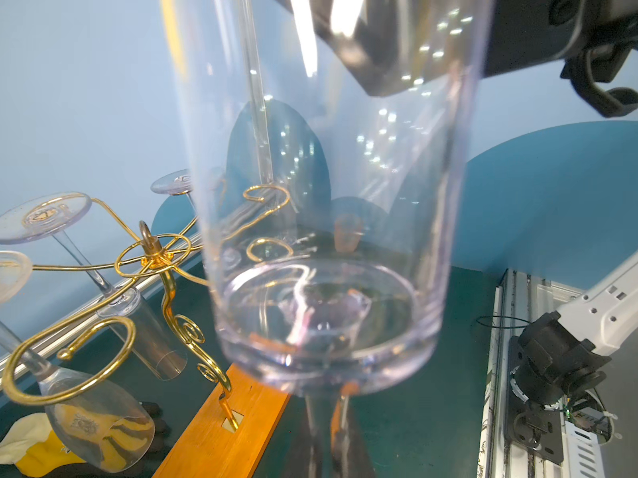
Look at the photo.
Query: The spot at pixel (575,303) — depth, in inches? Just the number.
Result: 13.6
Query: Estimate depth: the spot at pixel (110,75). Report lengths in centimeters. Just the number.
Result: 50.2
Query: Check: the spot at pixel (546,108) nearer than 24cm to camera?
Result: nope
